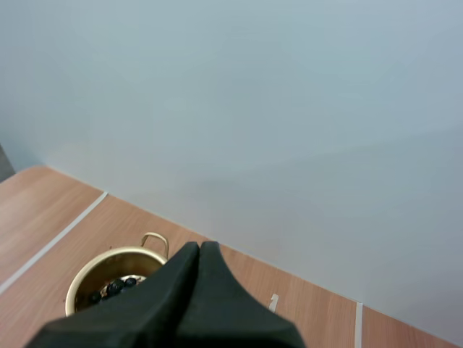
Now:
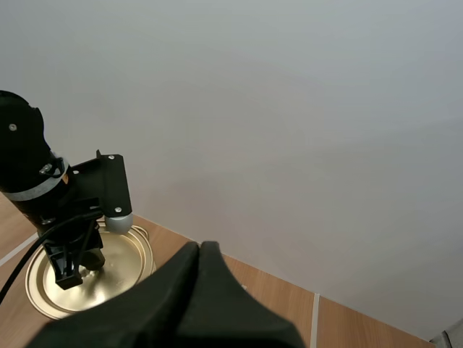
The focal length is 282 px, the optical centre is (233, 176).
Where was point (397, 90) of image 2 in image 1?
out of view
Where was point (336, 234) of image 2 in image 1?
[385, 242]
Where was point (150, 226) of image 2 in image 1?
[172, 228]
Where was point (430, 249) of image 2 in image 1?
out of view
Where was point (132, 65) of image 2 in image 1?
[136, 53]
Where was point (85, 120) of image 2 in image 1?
[94, 118]
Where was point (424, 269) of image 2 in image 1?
out of view
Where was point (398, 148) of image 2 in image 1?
out of view
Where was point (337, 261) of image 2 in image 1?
[385, 270]
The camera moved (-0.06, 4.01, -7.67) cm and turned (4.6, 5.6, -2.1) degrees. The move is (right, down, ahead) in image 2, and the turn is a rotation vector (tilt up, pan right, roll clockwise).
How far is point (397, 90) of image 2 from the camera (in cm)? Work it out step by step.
Same point in image 1: out of view, so can't triangulate
Estimated depth ≈ 38.0 cm
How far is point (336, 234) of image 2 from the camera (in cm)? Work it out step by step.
Same point in image 1: (385, 242)
Lens distortion: small
Without the rotation = (385, 242) rotated by (-4.6, -5.6, 2.1) degrees = (351, 268)
Shift in y = 268 - 234 = 34 px
Pixels from centre = 268 - 176 = 92 px
Depth = (focal length × move down - pixels from centre × move ahead) / shift = (282 × 4.01 - 92 × (-7.67)) / 34 = (1130.82 - (-705.64)) / 34 = 1836.46 / 34 = 54.0 cm
